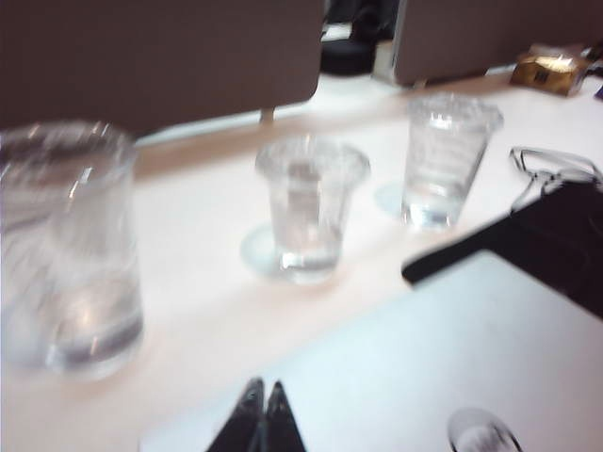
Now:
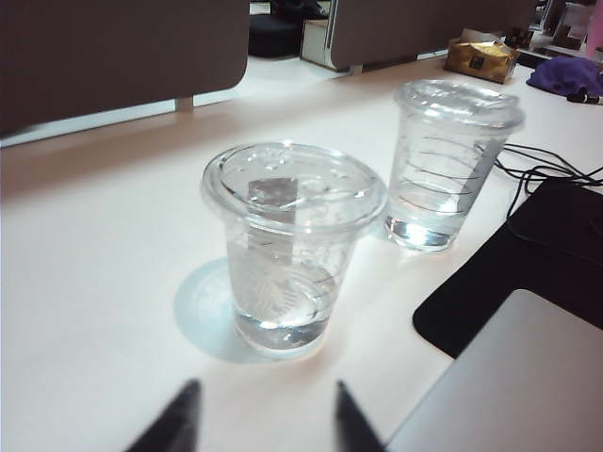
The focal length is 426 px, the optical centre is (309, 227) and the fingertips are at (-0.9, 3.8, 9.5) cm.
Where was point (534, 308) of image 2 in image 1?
[492, 266]
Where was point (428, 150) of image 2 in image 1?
[429, 148]
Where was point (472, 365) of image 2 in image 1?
[425, 295]
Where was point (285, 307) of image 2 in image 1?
[304, 244]
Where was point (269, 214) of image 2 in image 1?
[293, 176]
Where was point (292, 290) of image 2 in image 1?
[307, 231]
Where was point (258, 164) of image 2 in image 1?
[292, 152]
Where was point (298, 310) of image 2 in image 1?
[312, 246]
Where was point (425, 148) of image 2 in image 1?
[427, 147]
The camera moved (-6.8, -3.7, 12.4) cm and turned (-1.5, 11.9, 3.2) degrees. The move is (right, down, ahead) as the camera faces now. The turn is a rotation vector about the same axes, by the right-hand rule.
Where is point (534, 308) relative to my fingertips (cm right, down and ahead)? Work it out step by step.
Same point in image 1: (492, 266)
Lens distortion: small
Corrected for the turn = (492, 266) rotated by (1.5, -11.9, -3.2) degrees = (396, 245)
Disparity in x = 396 - 534 = -138 px
Pixels from centre = 396 - 309 = 87 px
Depth = (focal length * move right - pixels from centre * move ahead) / disparity = (426 * (-6.8) - 87 * 12.4) / (-138) = (-2896.8 - 1078.8) / (-138) = -3975.6 / (-138) = 28.8 cm
Right of the camera = (x - centre x) * depth / focal length = (534 - 309) * 28.8 / 426 = 15.2 cm
Down from the camera = (y - centre y) * depth / focal length = (308 - 227) * 28.8 / 426 = 5.5 cm
Offset = (right, down, depth) - fingertips = (15.2, 5.5, 28.8) - (-0.9, 3.8, 9.5) = (16.1, 1.7, 19.3) cm
If I closed now, would that point be between the fingertips? no
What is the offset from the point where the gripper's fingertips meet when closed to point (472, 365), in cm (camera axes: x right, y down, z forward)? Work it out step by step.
Same point in image 1: (425, 295)
Lens distortion: small
Corrected for the turn = (425, 295) rotated by (1.5, -11.9, -3.2) degrees = (337, 278)
Disparity in x = 337 - 472 = -135 px
Pixels from centre = 337 - 309 = 28 px
Depth = (focal length * move right - pixels from centre * move ahead) / disparity = (426 * (-6.8) - 28 * 12.4) / (-135) = (-2896.8 - 347.2) / (-135) = -3244 / (-135) = 24.0 cm
Right of the camera = (x - centre x) * depth / focal length = (472 - 309) * 24.0 / 426 = 9.2 cm
Down from the camera = (y - centre y) * depth / focal length = (365 - 227) * 24.0 / 426 = 7.8 cm
Offset = (right, down, depth) - fingertips = (9.2, 7.8, 24.0) - (-0.9, 3.8, 9.5) = (10.1, 4.0, 14.5) cm
If I closed now, would that point be between the fingertips? no
